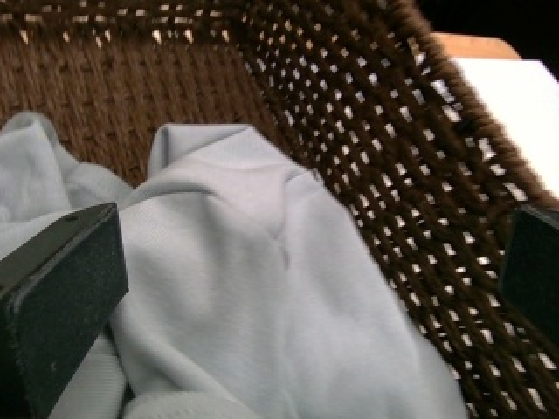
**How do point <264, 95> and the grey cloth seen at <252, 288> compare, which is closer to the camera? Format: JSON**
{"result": "grey cloth seen at <252, 288>"}

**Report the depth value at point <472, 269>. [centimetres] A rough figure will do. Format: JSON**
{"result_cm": 16}

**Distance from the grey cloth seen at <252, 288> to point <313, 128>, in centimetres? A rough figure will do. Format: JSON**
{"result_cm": 15}

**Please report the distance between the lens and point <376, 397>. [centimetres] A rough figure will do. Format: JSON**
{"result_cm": 12}

